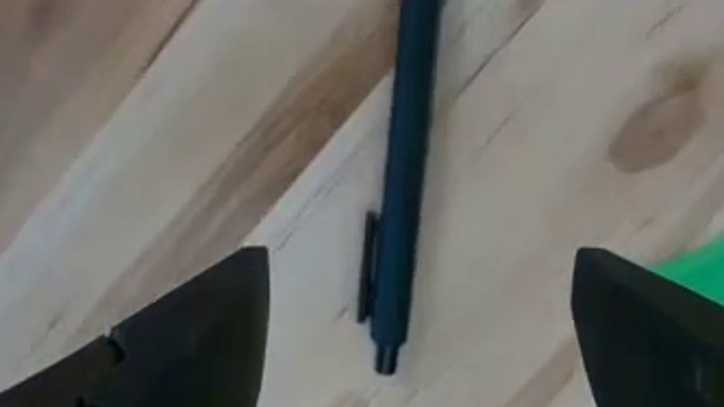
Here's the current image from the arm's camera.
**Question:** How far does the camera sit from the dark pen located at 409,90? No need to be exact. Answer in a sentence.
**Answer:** Relative to the camera, the dark pen located at 409,90 sits at a depth of 17 cm.

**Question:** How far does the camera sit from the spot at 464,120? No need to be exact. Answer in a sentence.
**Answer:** Relative to the camera, the spot at 464,120 sits at a depth of 18 cm.

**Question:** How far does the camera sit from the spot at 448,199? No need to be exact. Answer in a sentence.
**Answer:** Relative to the camera, the spot at 448,199 sits at a depth of 18 cm.

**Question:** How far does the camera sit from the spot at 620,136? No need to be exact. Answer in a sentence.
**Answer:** Relative to the camera, the spot at 620,136 sits at a depth of 18 cm.

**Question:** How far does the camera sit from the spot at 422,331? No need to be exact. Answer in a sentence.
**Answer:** Relative to the camera, the spot at 422,331 sits at a depth of 19 cm.

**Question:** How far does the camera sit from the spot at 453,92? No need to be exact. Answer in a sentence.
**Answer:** Relative to the camera, the spot at 453,92 sits at a depth of 17 cm.

